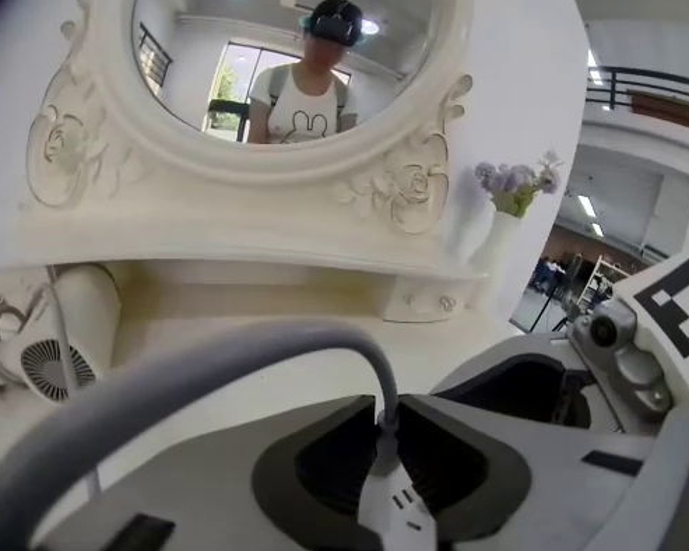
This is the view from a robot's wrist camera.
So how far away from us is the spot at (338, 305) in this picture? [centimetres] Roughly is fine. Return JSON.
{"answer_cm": 30}
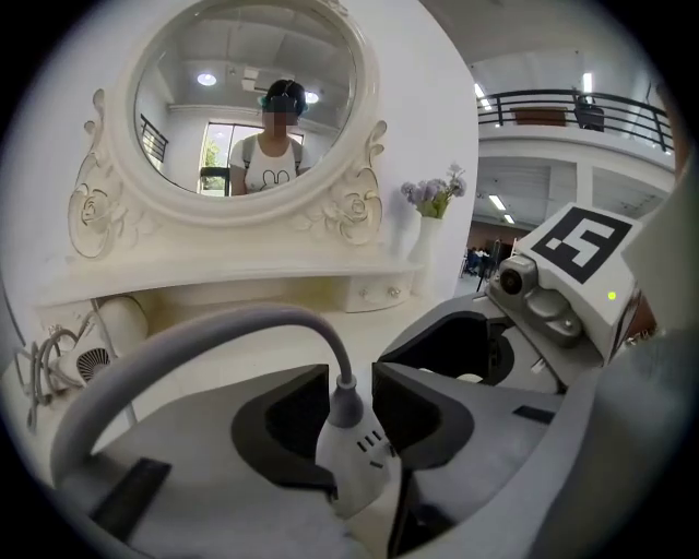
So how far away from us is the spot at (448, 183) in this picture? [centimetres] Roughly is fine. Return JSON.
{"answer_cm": 33}
